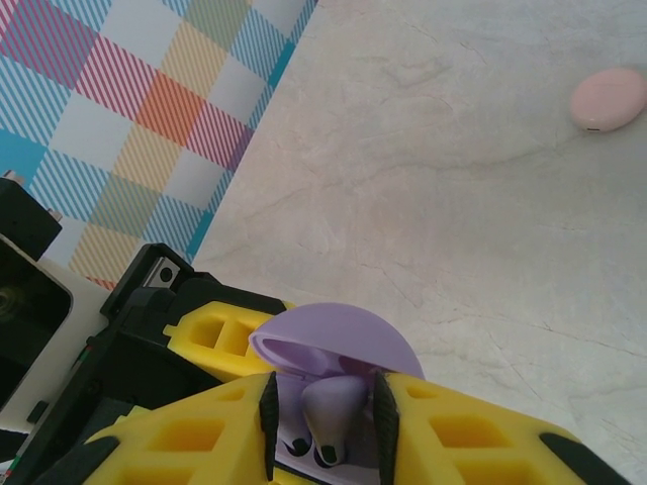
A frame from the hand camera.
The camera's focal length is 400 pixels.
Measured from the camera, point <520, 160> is 0.35 m away.
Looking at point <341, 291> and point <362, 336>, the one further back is point <341, 291>.
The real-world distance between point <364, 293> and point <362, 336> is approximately 0.33 m.
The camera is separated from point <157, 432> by 0.06 m.
